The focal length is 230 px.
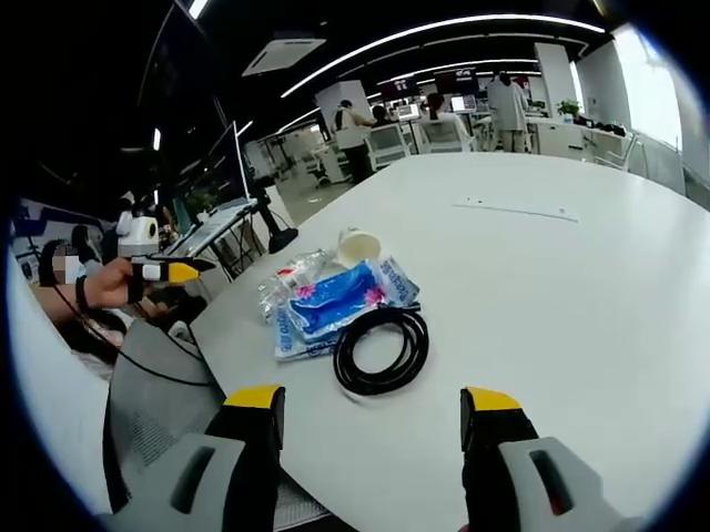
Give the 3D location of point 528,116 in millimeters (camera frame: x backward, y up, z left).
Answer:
(-1813, 1960, -1970)

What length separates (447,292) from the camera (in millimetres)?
307

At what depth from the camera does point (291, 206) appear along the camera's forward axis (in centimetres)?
369.3

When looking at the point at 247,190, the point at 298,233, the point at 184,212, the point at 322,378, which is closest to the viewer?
the point at 322,378

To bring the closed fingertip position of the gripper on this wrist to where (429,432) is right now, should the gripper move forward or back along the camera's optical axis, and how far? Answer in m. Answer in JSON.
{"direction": "forward", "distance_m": 0.047}

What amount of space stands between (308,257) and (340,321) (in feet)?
0.470

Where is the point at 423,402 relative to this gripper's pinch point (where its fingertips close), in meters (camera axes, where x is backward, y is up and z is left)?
(-0.074, -0.067, -0.044)

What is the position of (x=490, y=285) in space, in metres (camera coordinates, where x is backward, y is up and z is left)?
(-0.288, -0.010, -0.169)

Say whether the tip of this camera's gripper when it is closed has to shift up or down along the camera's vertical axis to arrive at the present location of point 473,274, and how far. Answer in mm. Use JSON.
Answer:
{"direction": "up", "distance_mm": 61}

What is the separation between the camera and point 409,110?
9.352 ft

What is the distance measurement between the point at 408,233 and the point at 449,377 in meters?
0.311

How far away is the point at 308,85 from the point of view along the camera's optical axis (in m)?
3.943

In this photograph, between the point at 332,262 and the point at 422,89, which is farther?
the point at 422,89

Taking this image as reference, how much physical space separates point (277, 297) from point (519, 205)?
52.3 cm

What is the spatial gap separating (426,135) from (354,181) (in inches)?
58.67

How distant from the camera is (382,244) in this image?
1.495 feet

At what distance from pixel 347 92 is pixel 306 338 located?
18.305 feet

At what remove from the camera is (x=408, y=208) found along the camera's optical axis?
555 millimetres

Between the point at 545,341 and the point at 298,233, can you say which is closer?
the point at 545,341

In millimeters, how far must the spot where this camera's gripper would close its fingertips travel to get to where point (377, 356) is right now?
140

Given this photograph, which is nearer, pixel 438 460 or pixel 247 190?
pixel 438 460

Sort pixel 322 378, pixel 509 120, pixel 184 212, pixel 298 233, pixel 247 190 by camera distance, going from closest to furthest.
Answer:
pixel 322 378 → pixel 247 190 → pixel 298 233 → pixel 184 212 → pixel 509 120

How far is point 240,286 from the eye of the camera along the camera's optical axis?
0.529 meters

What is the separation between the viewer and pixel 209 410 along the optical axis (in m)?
0.263

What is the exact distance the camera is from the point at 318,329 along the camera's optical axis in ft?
0.980

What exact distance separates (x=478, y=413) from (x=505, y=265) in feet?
0.951

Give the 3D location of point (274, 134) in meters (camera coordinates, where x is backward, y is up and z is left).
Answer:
(-4.255, 3.224, 2.061)
